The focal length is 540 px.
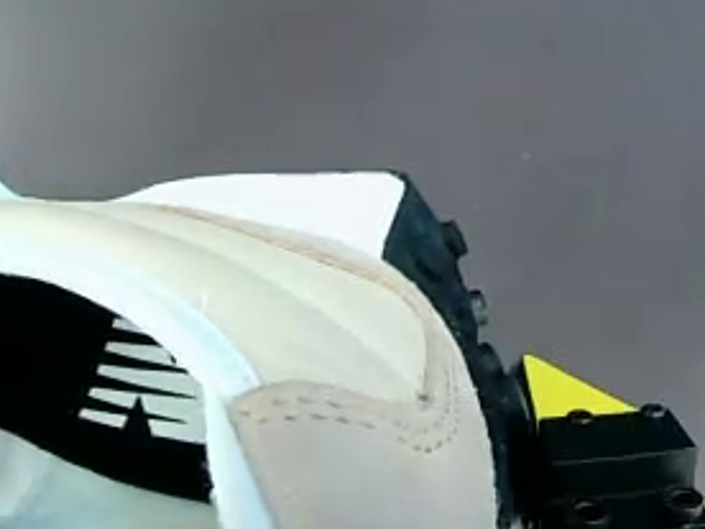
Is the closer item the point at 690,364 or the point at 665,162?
the point at 665,162

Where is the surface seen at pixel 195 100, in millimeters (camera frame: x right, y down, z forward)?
(-136, -129, 425)

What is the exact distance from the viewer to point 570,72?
1.223 feet

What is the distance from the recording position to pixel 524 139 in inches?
15.41

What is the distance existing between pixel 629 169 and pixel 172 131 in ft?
1.250

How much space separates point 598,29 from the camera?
0.360 metres

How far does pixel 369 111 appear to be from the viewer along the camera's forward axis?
0.405 metres

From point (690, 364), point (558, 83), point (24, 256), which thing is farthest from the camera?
point (690, 364)

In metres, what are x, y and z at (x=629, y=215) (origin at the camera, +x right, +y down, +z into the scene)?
(0.221, -0.034, 0.393)

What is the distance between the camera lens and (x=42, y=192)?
474mm

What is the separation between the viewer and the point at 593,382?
1.419 ft

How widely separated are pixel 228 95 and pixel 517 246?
0.263 meters

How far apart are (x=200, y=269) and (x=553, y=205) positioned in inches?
14.73

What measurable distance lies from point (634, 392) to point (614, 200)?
17.9 cm

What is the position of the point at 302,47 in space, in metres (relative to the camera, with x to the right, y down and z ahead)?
(-0.044, -0.167, 0.401)

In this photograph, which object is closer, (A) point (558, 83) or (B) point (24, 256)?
(B) point (24, 256)

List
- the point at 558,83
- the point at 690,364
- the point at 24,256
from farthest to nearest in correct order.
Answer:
the point at 690,364, the point at 558,83, the point at 24,256

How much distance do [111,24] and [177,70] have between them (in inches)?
3.46

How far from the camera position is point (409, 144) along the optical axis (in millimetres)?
407

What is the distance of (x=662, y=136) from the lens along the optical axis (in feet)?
1.222

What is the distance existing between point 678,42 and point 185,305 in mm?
437

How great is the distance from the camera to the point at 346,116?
1.342 feet

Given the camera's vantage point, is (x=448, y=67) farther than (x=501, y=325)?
No
